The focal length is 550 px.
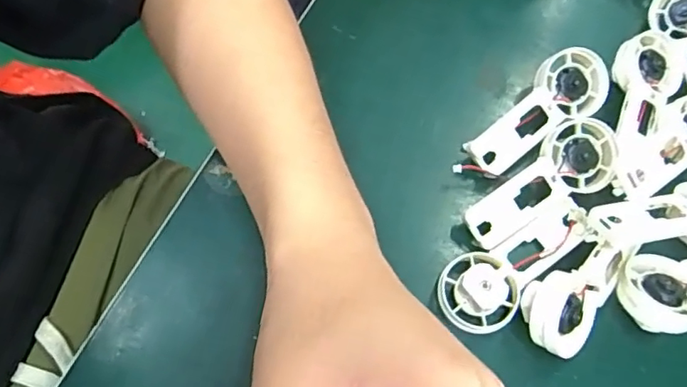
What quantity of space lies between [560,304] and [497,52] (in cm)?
17.4

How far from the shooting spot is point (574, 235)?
293 millimetres

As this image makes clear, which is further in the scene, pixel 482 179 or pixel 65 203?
pixel 65 203

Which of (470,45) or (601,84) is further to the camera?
(470,45)

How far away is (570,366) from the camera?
0.269 meters

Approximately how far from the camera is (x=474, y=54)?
1.163 feet

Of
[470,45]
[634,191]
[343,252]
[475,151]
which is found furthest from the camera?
[470,45]

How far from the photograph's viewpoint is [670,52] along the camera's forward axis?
327 mm

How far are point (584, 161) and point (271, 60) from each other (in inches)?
6.74

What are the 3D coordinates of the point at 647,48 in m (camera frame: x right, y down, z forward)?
(0.176, -0.084, 0.318)

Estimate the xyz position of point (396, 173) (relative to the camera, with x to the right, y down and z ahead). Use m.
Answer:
(0.031, -0.011, 0.320)

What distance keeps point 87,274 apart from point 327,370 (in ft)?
0.991

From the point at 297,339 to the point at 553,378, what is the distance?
155 millimetres

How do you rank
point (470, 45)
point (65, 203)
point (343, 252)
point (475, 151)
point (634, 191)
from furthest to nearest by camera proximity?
1. point (65, 203)
2. point (470, 45)
3. point (475, 151)
4. point (634, 191)
5. point (343, 252)

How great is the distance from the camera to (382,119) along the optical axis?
33.6 cm

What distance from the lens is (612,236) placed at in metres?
0.260

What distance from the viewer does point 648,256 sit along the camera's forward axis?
0.914ft

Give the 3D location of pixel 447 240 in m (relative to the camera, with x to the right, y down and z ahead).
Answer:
(0.057, 0.026, 0.303)

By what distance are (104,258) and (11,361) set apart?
0.291ft

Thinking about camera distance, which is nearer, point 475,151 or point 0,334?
point 475,151

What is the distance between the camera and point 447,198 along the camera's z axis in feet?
1.019

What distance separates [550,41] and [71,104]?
377 millimetres

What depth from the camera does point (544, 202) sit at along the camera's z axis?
288mm
